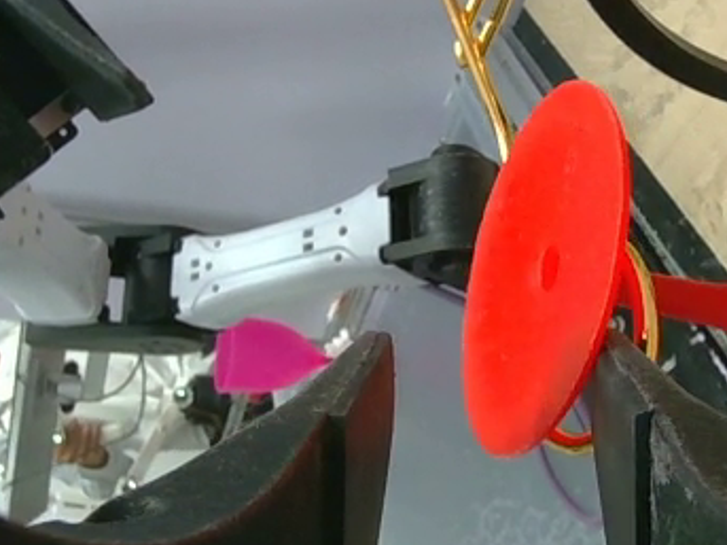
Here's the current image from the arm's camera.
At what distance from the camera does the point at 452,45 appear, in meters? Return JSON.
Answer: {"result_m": 0.800}
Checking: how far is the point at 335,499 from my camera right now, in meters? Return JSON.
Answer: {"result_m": 0.093}
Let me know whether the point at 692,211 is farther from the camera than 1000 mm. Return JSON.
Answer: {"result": false}
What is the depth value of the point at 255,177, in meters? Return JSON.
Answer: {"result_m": 0.877}
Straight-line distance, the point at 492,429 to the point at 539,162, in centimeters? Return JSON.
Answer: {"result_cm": 5.3}
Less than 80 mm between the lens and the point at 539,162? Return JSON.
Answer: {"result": false}
